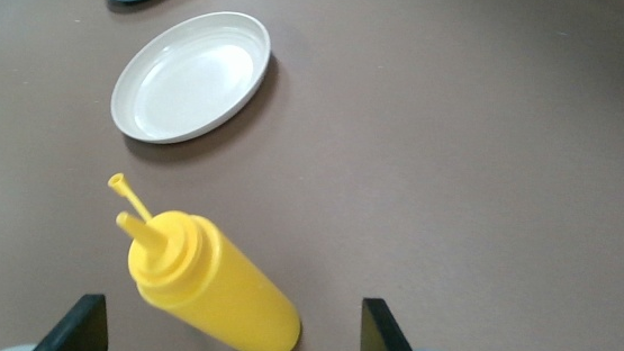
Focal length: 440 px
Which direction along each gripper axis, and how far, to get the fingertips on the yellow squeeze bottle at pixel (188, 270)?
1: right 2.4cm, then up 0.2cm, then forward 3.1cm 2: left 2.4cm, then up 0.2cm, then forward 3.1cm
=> 2
